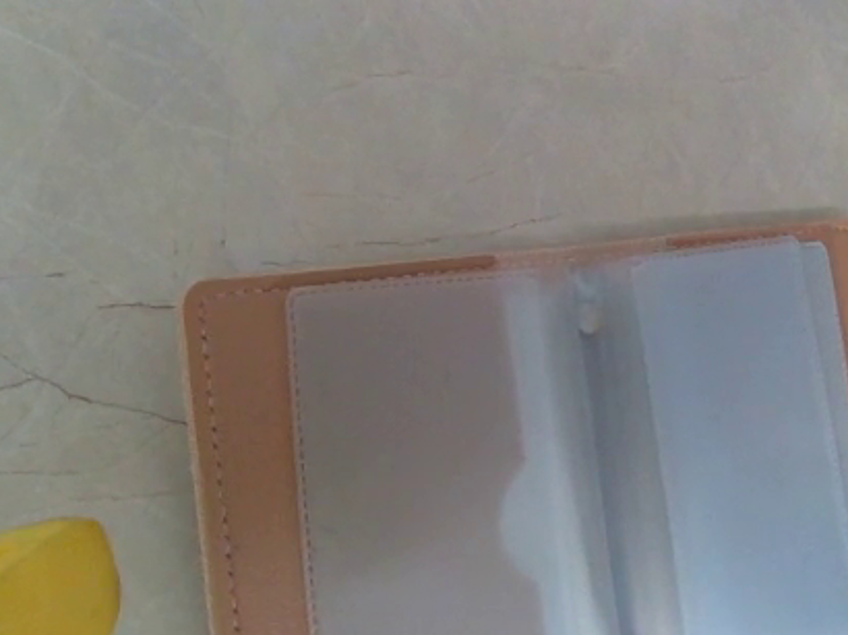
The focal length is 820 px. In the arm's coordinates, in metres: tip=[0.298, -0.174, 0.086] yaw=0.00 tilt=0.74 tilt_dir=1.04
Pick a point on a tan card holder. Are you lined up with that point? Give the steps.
Tan card holder: pixel (236, 485)
Going straight down, the gripper lands at: (371, 500)
Offset right in the picture ≈ -0.024 m
Offset up in the picture ≈ 0.004 m
Picture right, in the arm's axes = (cos(yaw), sin(yaw)) = (cos(0.00), sin(0.00)) = (1.000, 0.000)
Picture up, in the arm's axes = (-sin(yaw), cos(yaw)) = (0.000, 1.000)
Move = offset right * picture right + offset up * picture up = -0.024 * (1.000, 0.000) + 0.004 * (0.000, 1.000) = (-0.024, 0.004) m
New position = tip + move = (0.298, -0.174) + (-0.024, 0.004) = (0.274, -0.170) m
Distance to move = sqrt((-0.024)^2 + 0.004^2) = 0.024 m
Lined up (within 0.02 m)? 0.024 >= 0.02, so no
